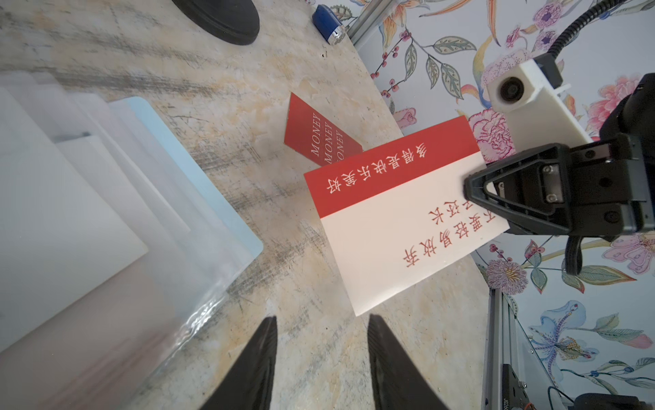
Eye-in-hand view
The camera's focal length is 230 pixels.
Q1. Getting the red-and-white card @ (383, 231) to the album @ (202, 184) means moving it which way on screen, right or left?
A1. Left.

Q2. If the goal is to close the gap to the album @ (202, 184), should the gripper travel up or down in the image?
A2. Up.

